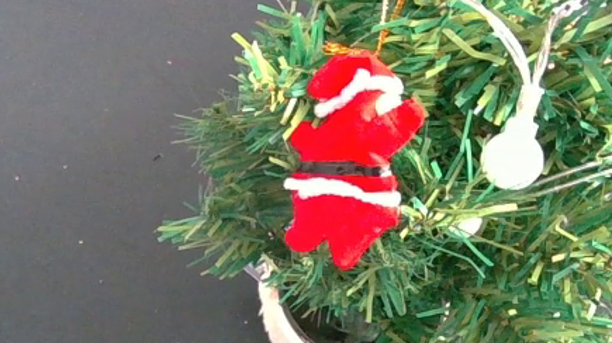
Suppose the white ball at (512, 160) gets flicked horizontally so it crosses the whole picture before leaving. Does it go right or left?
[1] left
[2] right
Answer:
1
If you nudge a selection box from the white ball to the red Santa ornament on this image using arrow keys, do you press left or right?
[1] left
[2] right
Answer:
1
